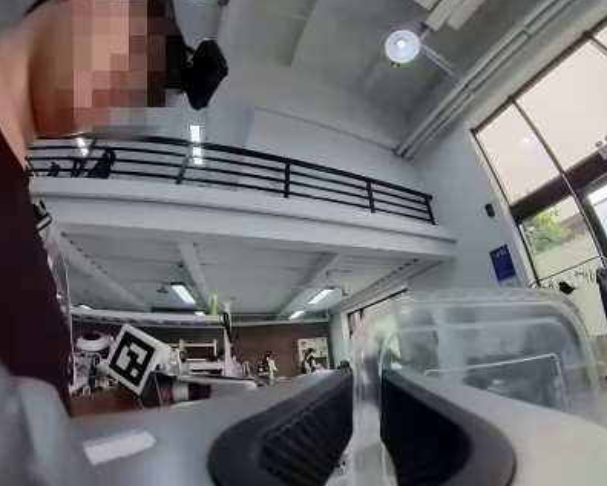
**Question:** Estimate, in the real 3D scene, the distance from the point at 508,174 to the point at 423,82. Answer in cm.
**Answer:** 260.6

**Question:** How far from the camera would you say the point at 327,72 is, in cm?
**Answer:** 398.4

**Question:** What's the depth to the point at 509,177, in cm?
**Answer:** 250.1

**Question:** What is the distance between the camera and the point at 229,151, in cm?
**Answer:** 296.5

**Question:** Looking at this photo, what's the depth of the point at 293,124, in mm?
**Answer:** 3843

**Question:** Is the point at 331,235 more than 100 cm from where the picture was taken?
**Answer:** yep

